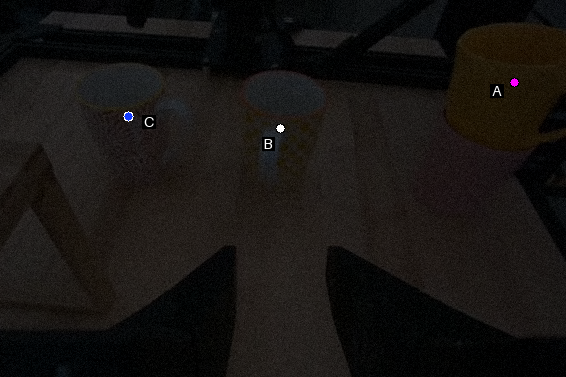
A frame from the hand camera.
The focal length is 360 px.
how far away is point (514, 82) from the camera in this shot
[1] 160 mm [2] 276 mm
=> [2]
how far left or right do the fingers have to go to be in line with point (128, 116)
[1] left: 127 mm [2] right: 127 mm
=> [1]
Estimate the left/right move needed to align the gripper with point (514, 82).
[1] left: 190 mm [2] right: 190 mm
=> [2]
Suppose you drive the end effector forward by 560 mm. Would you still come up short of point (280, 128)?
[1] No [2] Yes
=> [1]
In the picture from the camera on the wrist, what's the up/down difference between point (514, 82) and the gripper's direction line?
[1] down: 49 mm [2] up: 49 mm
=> [2]
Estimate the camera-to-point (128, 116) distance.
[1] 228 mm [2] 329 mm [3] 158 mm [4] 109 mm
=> [2]
